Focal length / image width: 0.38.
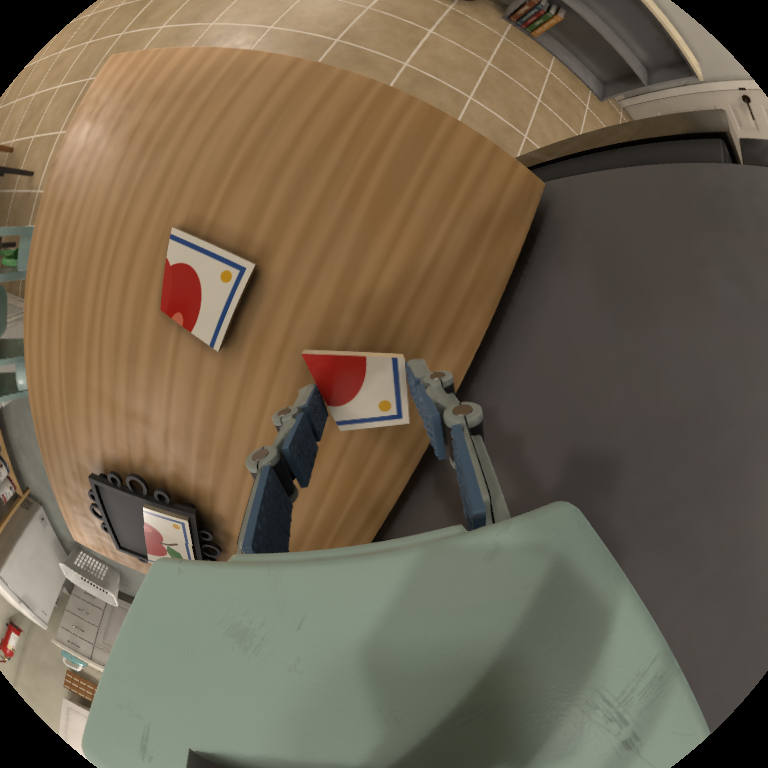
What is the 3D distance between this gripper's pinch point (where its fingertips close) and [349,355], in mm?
31

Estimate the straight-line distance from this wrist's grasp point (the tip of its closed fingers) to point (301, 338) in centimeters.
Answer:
7.3

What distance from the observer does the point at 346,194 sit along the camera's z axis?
168 millimetres

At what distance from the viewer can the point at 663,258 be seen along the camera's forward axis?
0.102m

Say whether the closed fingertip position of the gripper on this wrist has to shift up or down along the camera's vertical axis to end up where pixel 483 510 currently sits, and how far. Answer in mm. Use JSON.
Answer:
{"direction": "down", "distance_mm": 21}

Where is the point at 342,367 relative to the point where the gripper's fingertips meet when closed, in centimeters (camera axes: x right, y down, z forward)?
(-1.5, -2.2, 0.9)

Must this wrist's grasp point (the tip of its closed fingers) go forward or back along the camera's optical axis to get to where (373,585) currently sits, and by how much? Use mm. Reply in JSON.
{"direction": "back", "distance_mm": 133}

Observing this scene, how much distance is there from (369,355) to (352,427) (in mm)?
51

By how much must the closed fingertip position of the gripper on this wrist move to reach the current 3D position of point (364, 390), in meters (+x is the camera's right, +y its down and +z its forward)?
(-0.001, -0.007, 0.015)

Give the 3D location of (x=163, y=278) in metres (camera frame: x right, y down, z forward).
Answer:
(-0.154, -0.074, 0.151)

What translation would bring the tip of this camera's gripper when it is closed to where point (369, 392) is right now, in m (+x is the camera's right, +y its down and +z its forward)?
(0.002, -0.006, 0.016)

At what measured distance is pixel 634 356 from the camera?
0.119 meters

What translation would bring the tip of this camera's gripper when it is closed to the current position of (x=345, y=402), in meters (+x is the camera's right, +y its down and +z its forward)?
(-0.014, 0.001, 0.018)

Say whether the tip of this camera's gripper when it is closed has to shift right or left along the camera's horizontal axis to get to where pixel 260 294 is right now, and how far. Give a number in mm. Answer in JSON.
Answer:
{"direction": "left", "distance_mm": 75}

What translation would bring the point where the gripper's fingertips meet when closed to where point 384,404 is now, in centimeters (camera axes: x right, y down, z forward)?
(1.2, 0.2, 2.0)

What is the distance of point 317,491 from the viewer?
258 mm

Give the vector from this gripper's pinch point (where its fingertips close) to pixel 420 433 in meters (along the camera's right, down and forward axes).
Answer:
(0.044, 0.033, 0.087)

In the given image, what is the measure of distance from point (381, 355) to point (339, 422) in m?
0.054

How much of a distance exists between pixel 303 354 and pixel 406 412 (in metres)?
0.077

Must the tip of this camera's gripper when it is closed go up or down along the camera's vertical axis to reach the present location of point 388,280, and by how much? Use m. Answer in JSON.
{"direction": "up", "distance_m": 0.086}
